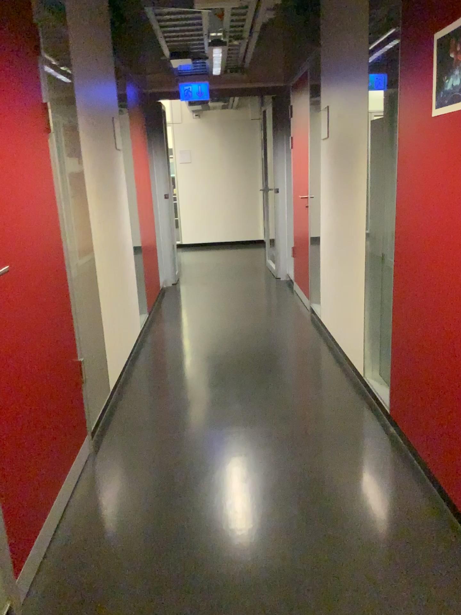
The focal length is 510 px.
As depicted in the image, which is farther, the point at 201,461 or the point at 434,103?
the point at 201,461

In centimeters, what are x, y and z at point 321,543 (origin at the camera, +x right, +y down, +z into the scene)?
(33, 86, 183)

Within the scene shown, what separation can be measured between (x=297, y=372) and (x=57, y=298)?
1.74 metres

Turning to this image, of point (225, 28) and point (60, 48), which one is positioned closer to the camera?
point (60, 48)

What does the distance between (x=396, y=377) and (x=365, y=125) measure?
140 cm

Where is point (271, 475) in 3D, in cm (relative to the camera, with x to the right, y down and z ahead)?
(18, 77, 224)

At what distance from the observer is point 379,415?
2.70 metres

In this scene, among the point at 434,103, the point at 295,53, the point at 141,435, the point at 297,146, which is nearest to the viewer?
the point at 434,103

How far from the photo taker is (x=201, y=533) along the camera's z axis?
1.90m

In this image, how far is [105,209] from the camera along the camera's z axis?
3.23m

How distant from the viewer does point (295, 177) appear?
4.98m

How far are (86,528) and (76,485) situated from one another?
291 mm

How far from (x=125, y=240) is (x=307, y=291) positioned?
179 centimetres

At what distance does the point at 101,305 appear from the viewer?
9.41ft

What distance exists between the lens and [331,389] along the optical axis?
10.0ft

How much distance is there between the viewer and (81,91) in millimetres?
2764

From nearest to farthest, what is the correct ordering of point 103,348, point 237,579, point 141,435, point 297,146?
point 237,579
point 141,435
point 103,348
point 297,146

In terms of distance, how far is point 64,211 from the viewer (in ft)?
7.74

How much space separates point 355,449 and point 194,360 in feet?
5.06

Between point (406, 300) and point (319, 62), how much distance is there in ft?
7.47

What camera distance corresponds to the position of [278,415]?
9.16ft

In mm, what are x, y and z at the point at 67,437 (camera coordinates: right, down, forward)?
(-694, 584, 2189)

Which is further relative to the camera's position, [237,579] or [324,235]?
[324,235]
